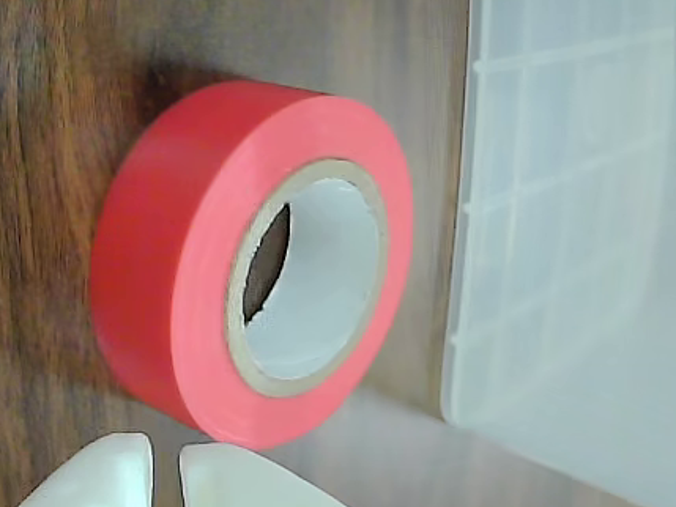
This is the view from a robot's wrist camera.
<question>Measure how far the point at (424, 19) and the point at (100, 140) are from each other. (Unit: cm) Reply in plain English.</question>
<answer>Straight-line distance, the point at (424, 19) to the point at (100, 140): 10.0 cm.</answer>
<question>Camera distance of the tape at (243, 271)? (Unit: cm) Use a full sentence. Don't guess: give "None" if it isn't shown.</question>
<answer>From the lens, the tape at (243, 271) is about 12.5 cm away.</answer>
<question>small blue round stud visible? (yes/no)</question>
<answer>No</answer>
